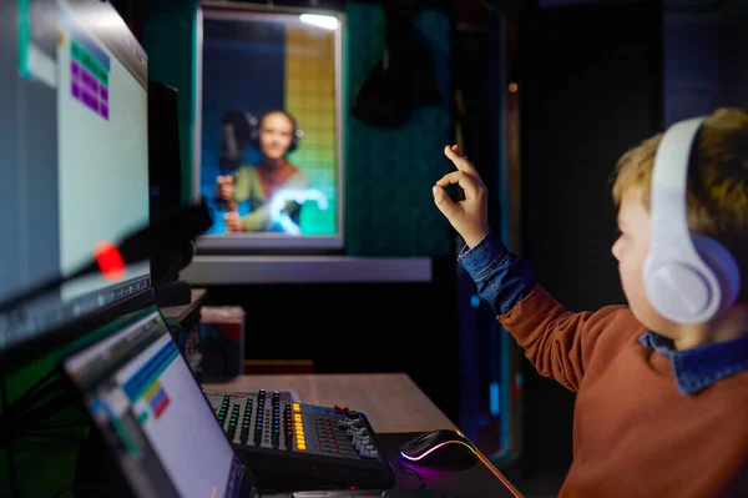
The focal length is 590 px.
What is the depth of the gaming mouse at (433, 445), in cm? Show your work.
Opposite edges: (399, 450), (476, 450)
Real size: about 12.8 cm
Size in pixels = 476 - 399 = 77 px
Distance = focal length * real size / size in pixels = 590 * 12.8 / 77 = 98.1 cm
